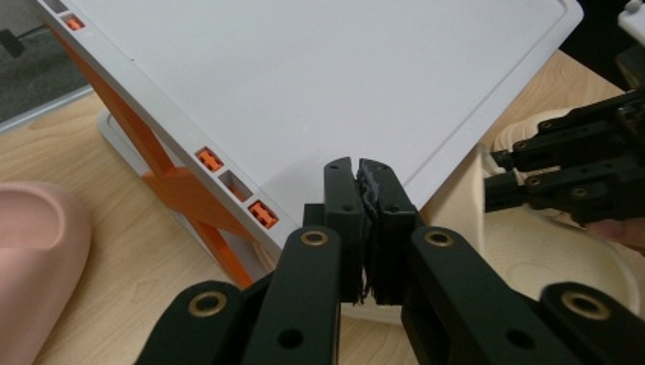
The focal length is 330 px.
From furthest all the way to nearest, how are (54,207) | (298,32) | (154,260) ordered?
(154,260)
(54,207)
(298,32)

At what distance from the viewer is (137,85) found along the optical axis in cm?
11.9

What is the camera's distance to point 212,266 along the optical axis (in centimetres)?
25.8

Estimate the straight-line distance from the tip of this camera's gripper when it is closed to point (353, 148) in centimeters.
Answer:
2.0

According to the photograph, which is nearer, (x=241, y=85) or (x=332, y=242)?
(x=332, y=242)

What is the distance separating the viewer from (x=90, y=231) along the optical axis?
0.241 m

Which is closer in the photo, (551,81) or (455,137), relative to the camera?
(455,137)

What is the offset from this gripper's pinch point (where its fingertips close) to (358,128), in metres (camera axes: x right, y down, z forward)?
(0.004, -0.023, 0.018)

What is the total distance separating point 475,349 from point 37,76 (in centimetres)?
144.7

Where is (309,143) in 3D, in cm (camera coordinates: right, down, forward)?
(-0.5, -1.4, 12.2)

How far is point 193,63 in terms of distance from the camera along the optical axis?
0.131 m

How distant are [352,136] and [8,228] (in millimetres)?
268

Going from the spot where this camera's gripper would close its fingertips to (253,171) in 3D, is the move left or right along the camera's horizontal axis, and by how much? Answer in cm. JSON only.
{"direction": "left", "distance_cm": 3.3}

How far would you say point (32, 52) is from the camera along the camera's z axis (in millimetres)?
1116

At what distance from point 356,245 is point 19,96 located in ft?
4.506

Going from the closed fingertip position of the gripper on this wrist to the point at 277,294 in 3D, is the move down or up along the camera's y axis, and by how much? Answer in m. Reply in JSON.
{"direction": "down", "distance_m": 0.017}

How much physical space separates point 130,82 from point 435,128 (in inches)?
4.66

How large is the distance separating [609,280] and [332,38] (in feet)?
1.147

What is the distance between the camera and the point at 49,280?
20.6 centimetres

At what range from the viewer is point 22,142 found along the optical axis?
0.921ft

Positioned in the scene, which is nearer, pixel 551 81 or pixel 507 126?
pixel 507 126

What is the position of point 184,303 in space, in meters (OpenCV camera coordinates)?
(-0.024, 0.021, 0.058)

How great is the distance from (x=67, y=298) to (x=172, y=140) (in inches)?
7.43

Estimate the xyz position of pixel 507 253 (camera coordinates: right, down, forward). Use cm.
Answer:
(17.2, 6.6, 30.6)

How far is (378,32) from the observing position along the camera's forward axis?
0.160 meters

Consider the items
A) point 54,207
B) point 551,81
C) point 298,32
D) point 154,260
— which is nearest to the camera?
point 298,32

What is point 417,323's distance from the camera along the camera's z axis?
75 millimetres
